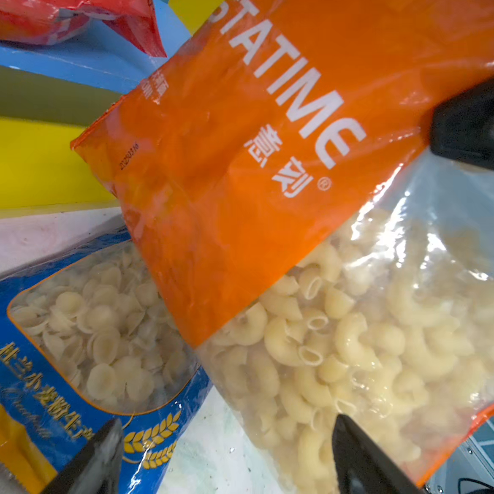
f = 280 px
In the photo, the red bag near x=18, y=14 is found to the left of the gripper.
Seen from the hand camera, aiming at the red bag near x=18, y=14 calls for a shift up.
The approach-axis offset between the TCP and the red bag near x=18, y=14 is 0.121 meters.
